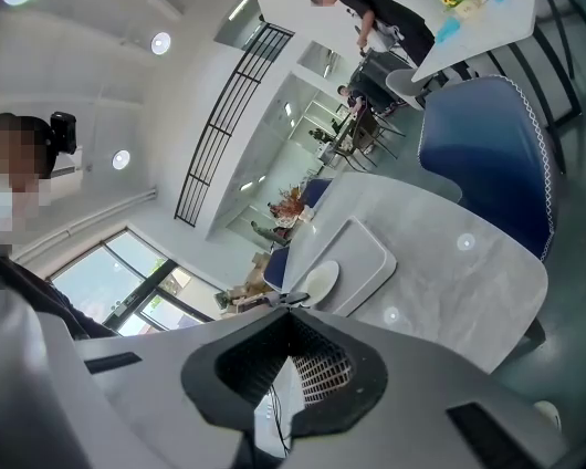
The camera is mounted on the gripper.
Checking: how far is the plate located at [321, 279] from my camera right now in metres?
Depth: 0.48 m.
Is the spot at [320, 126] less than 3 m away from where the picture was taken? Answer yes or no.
no
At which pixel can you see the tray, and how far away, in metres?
[364, 254], 0.37 m
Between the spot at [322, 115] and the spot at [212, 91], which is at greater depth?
The spot at [322, 115] sits farther back.
